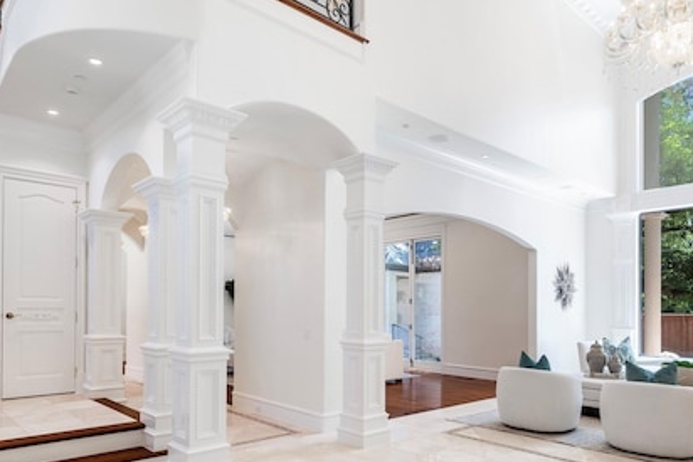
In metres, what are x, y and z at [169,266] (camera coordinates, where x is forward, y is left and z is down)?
(4.63, 1.52, 0.31)

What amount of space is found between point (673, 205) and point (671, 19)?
4366 mm

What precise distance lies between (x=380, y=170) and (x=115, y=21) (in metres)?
2.61

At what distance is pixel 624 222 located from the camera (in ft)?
33.4

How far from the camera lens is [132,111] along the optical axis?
17.1 ft

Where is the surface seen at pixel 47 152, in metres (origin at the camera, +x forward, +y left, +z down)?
(6.19, 3.37, -0.88)

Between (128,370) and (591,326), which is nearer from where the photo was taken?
(128,370)

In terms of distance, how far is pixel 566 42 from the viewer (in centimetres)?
887

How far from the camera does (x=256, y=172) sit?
22.7 feet

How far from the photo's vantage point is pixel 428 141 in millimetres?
7151

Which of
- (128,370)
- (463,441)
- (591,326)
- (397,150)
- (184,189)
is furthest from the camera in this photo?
(591,326)

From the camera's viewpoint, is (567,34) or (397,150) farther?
(567,34)

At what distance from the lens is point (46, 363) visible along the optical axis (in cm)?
603

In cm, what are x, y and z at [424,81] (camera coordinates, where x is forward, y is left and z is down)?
(631, -87, -165)

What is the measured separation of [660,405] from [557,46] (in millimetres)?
5862

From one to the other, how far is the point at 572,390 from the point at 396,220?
22.2 ft

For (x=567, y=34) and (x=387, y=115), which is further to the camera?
(x=567, y=34)

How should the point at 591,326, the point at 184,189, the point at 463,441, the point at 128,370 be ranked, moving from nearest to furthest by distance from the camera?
the point at 184,189 → the point at 463,441 → the point at 128,370 → the point at 591,326

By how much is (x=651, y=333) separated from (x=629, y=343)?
3.77ft

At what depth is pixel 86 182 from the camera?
6464 mm

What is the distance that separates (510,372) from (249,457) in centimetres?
287

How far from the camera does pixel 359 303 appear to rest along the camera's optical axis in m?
5.22

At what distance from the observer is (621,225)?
10.2 meters
